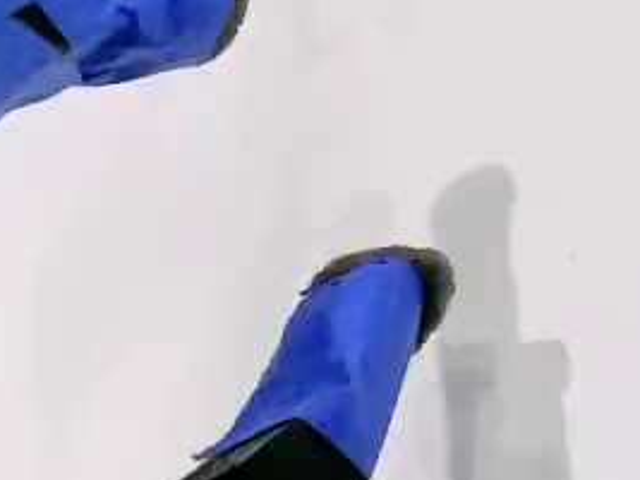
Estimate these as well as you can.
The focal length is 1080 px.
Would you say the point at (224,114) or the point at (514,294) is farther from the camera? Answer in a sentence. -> Of the two, the point at (224,114) and the point at (514,294), the farther is the point at (224,114).
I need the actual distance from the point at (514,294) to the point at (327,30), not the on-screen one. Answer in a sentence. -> Measured in 3D, the distance from the point at (514,294) to the point at (327,30) is 82 mm.
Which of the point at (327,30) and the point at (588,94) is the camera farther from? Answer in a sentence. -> Looking at the point at (327,30) and the point at (588,94), the one further back is the point at (327,30).
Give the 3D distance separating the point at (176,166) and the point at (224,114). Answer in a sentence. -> Measured point to point, the point at (176,166) and the point at (224,114) are 22 mm apart.
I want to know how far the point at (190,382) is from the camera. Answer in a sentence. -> From the lens, the point at (190,382) is about 246 mm away.
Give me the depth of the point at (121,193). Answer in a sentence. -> The point at (121,193) is at a depth of 289 mm.
